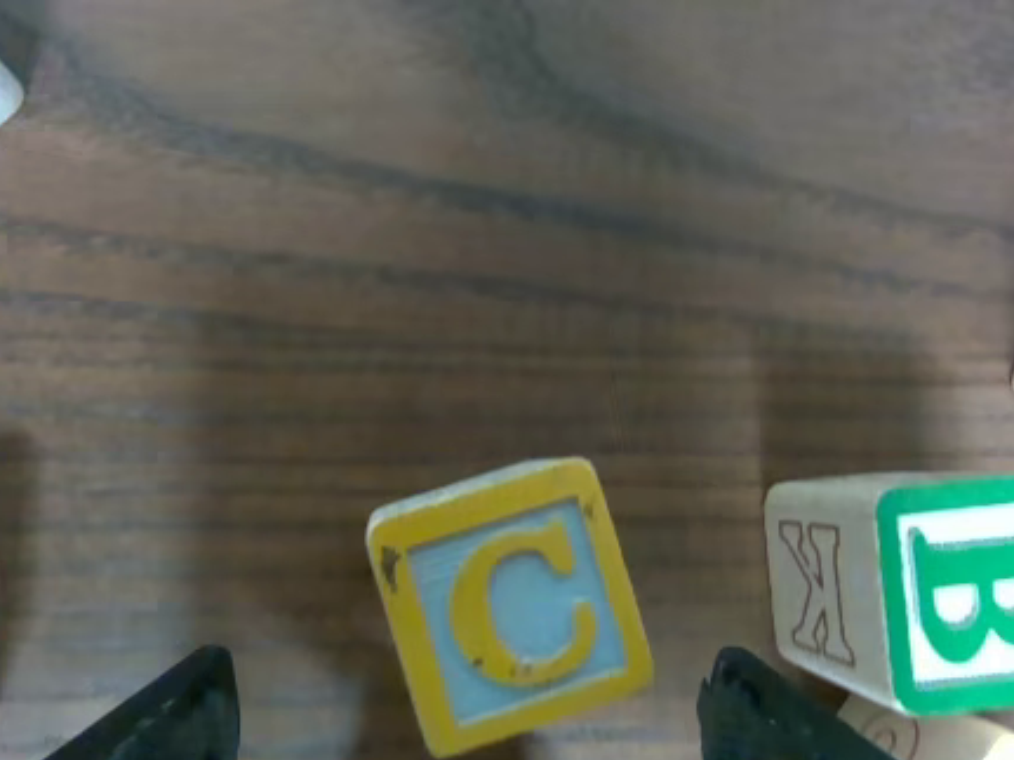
Tell me if the blue-faced cube at column 497, row 565 would slide into a 4 cm opening without touching the sides. True or false?
Answer: True.
